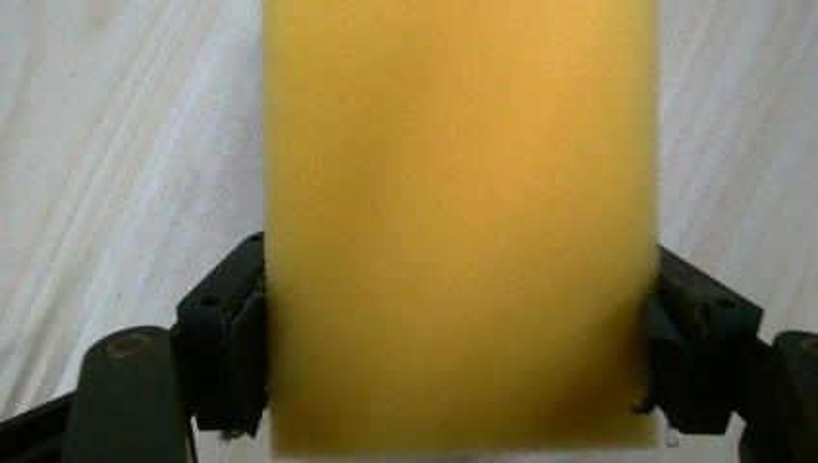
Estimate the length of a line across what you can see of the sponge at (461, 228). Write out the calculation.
True span ≈ 6.9 cm
Edge pixels: (267, 228), (654, 228)
Span in the image = 654 − 267 = 387 px
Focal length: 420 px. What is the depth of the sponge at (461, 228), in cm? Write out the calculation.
Distance = focal length × true span / span in the image = 420 × 6.9 / 387 = 7.5 cm
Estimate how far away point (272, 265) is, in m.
0.074
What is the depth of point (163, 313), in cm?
12.5
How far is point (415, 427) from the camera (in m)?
0.073
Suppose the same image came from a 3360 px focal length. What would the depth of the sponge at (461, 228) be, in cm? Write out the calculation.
Distance = focal length × true span / span in the image = 3360 × 6.9 / 387 = 59.9 cm
